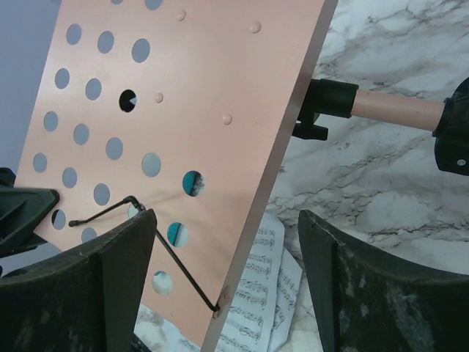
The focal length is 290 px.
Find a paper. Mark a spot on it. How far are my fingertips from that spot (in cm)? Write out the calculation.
Where the fingertips would meet: pixel (225, 215), depth ≈ 14.9 cm
Paper: pixel (290, 273), depth ≈ 38.4 cm
Ahead = object depth - fingertip depth = 38.4 - 14.9 = 23.5 cm
Right of the fingertips ≈ 7.8 cm
Down from the fingertips ≈ 10.8 cm
Total distance = sqrt(ahead^2 + right^2 + down^2) = sqrt(23.5^2 + 7.8^2 + 10.8^2) = 27.0 cm
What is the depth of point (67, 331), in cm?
7.3
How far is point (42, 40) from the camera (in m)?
0.72
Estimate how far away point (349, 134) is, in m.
0.40
